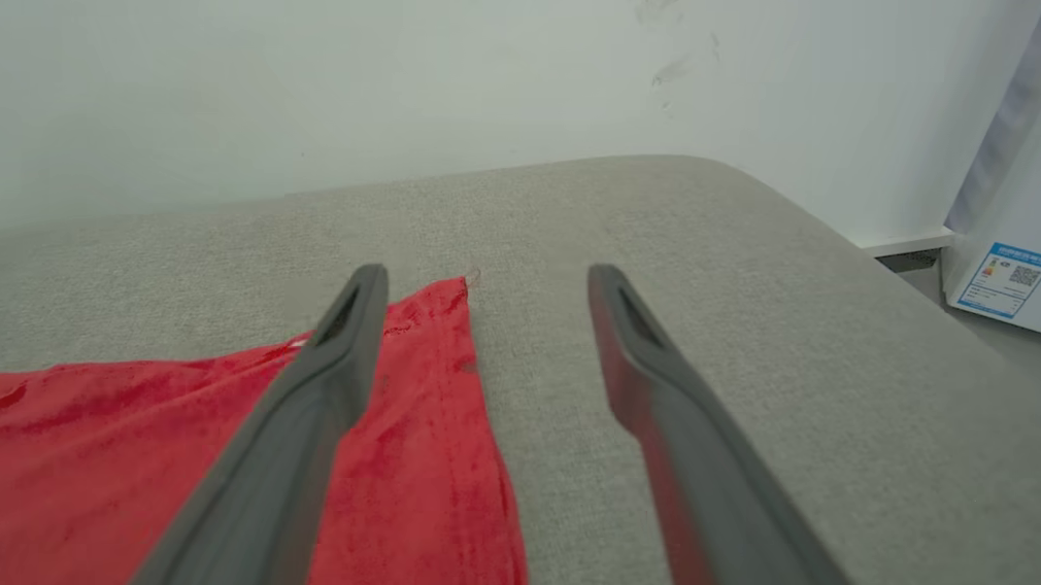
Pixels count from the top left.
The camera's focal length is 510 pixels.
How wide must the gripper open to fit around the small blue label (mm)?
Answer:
~76 millimeters
